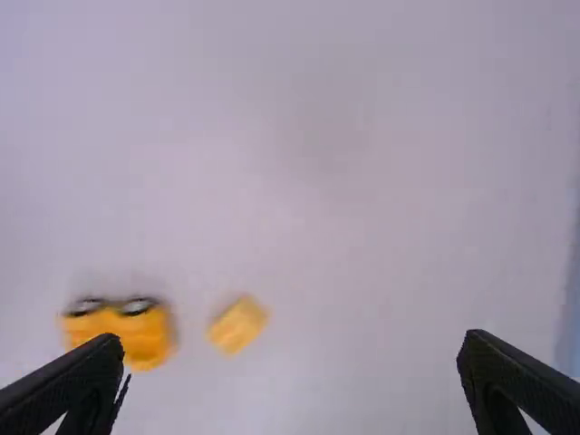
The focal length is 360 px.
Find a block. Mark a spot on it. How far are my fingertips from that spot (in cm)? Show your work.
Where the fingertips would meet: at (293, 352), depth ≈ 9.5 cm
Block: at (237, 324), depth ≈ 30.8 cm
Forward = object depth - fingertip depth = 30.8 - 9.5 = 21.3 cm
Right of the fingertips ≈ -4.7 cm
Down from the fingertips ≈ 5.5 cm
Total distance = √(forward² + right² + down²) = √(21.3² + (-4.7)² + 5.5²) = 22.5 cm
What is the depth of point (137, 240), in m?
0.31
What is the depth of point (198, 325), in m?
0.33
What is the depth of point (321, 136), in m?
0.27
